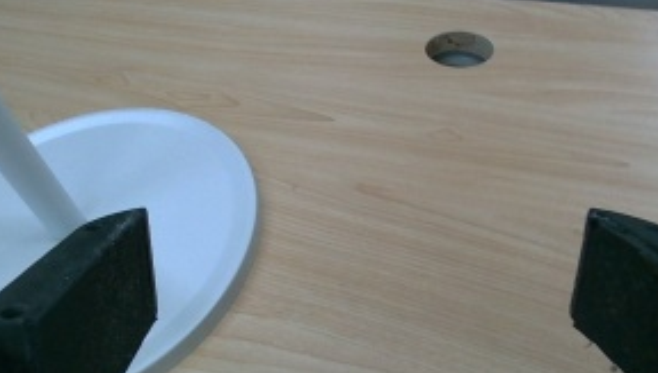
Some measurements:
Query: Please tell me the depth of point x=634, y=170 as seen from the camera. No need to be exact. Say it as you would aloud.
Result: twenty-eight centimetres
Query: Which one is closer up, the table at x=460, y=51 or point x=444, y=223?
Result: point x=444, y=223
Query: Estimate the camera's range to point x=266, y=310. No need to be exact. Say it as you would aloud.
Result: twenty-four centimetres
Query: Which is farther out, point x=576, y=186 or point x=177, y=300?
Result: point x=576, y=186
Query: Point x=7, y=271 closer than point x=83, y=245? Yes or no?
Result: no
